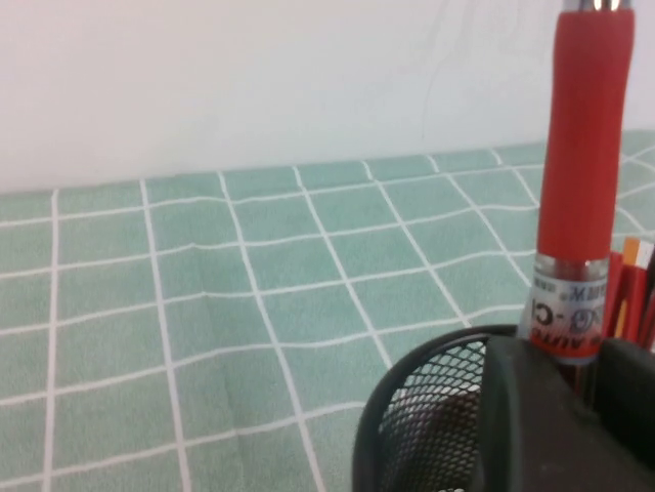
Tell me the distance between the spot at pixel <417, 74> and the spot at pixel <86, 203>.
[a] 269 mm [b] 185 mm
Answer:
a
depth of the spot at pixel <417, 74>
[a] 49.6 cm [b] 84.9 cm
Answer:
a
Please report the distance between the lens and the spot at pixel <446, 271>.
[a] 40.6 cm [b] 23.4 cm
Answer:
a
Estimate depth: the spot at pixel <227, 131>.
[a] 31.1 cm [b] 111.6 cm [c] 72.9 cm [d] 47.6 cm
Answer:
d
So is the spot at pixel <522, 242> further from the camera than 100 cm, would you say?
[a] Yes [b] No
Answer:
b
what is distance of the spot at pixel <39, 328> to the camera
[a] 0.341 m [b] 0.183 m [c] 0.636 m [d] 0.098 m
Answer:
a
